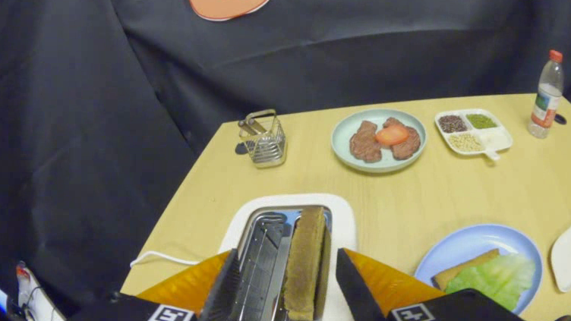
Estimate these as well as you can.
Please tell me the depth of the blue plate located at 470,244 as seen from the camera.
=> ~25.3 centimetres.
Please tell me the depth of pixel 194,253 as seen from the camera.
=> ~39.6 centimetres.
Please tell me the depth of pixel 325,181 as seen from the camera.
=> ~46.1 centimetres.
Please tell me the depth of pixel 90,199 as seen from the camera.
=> ~60.3 centimetres.
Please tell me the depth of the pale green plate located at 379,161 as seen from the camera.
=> ~45.0 centimetres.
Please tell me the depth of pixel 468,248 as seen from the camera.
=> ~25.1 centimetres.
